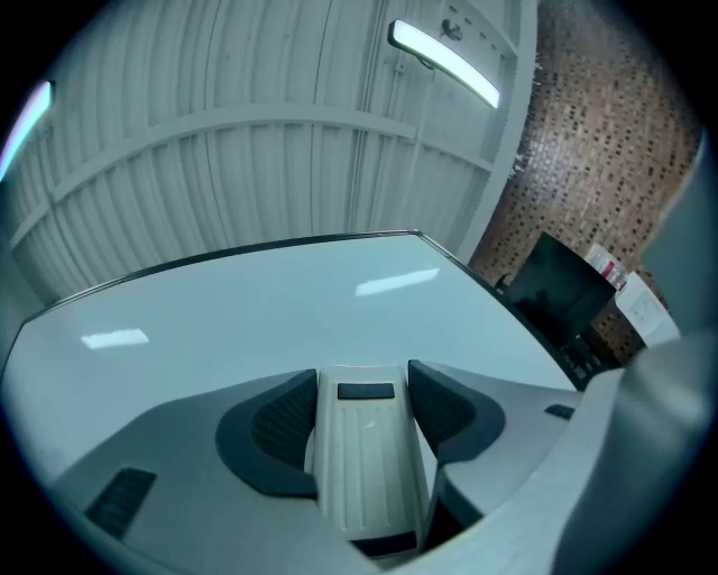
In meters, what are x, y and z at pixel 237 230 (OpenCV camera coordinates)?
(-0.980, -0.445, 1.130)

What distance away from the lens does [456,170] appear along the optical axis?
1.47 m

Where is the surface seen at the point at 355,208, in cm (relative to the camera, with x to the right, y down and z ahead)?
(-5.8, -70.7, 144.0)

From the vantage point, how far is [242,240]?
1.20m

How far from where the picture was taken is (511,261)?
155.4cm

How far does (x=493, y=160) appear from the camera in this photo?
138.2 centimetres

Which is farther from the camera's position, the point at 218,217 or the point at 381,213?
the point at 381,213

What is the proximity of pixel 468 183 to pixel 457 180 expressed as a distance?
209 millimetres

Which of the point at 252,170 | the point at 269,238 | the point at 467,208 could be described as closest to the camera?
the point at 252,170

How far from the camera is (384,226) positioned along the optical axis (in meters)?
1.70

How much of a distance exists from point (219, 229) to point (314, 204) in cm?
78.5

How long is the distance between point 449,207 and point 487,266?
878 millimetres

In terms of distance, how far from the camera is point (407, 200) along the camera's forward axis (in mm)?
1577

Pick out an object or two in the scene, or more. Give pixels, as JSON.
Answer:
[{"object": "whiteboard", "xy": [282, 304]}, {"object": "eraser", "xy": [369, 450]}]

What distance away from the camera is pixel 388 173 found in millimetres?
1315

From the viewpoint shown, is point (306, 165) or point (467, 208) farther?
point (467, 208)

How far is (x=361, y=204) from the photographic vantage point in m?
1.44

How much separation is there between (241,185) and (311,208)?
55.5 centimetres
